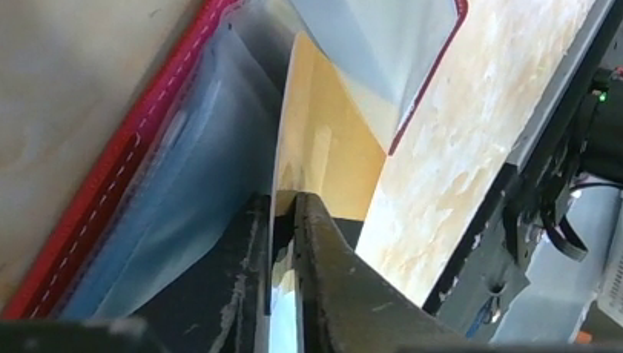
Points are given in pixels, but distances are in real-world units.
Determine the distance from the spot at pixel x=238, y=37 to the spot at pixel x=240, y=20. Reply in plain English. From the spot at pixel x=238, y=37 to the spot at pixel x=240, y=20 it is 3 mm.
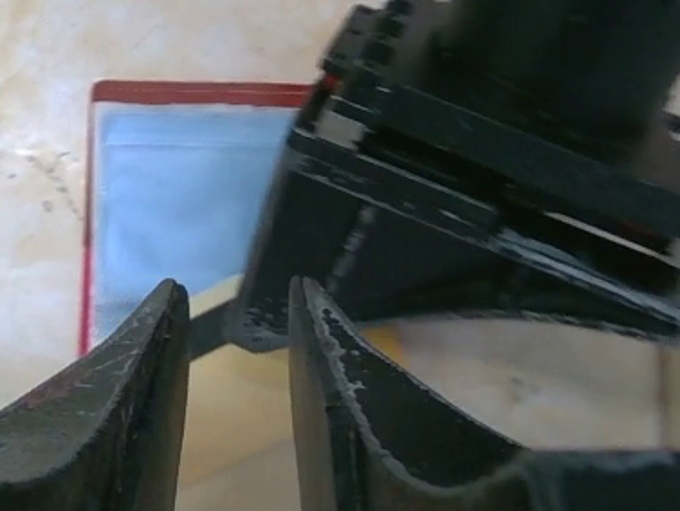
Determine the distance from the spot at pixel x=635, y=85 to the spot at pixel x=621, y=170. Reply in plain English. From the spot at pixel x=635, y=85 to the spot at pixel x=621, y=170 it is 18 mm.
